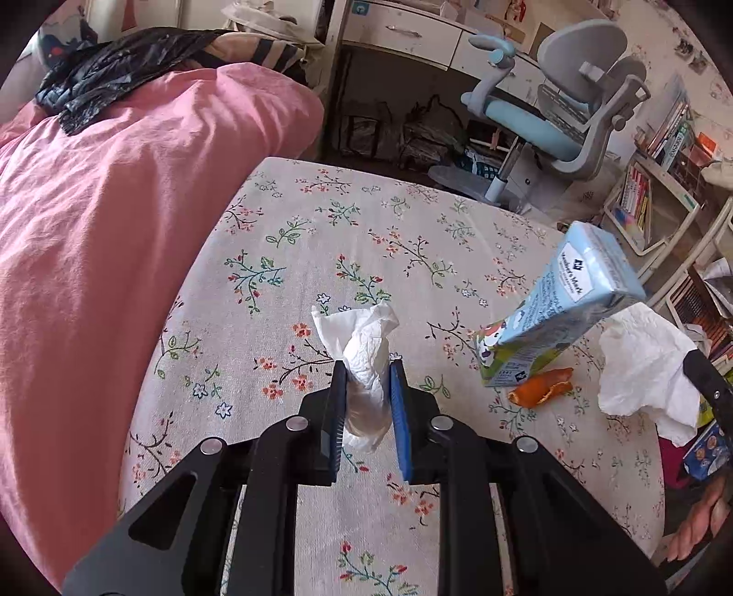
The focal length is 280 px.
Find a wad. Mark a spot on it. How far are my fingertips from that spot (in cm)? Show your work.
Where the fingertips would meet: at (364, 371), depth ≈ 13.1 cm
Wad: at (364, 349), depth ≈ 11.4 cm
Ahead = object depth - fingertip depth = 11.4 - 13.1 = -1.7 cm
Right of the fingertips ≈ 0.0 cm
Down from the fingertips ≈ -1.4 cm
Straight-line distance = √(ahead² + right² + down²) = √((-1.7)² + 0.0² + (-1.4)²) = 2.2 cm
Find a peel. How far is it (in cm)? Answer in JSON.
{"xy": [541, 392], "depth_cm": 16.8}
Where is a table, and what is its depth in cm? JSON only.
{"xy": [284, 257], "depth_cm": 20.9}
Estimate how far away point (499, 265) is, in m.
0.272
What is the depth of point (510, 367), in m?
0.176
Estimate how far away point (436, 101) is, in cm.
123.0
